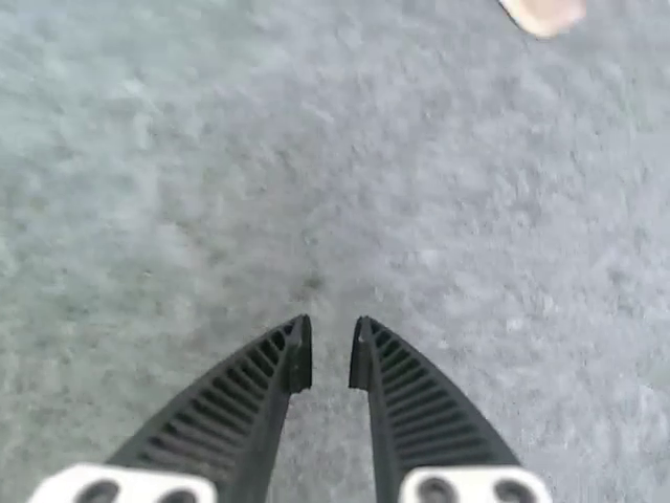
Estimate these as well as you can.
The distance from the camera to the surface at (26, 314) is 14 cm.
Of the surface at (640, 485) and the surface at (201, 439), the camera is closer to the surface at (201, 439).
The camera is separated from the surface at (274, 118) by 19 cm.
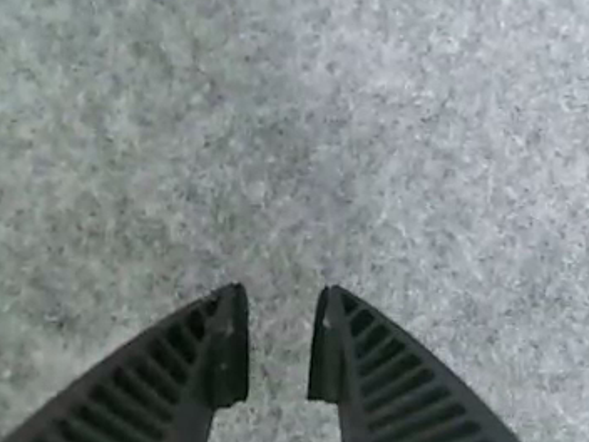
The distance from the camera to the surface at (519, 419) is 16 cm.
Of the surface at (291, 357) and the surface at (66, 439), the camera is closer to the surface at (66, 439).
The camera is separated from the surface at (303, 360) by 15 cm.
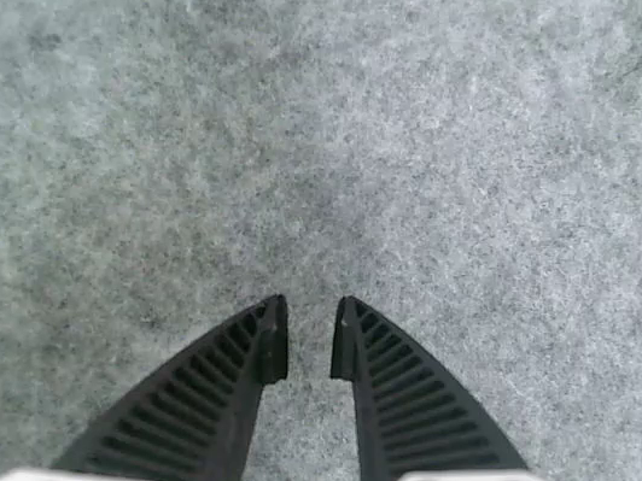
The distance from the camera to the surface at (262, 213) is 15 cm.
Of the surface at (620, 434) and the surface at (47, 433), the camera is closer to the surface at (47, 433).
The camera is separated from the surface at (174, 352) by 14 cm.
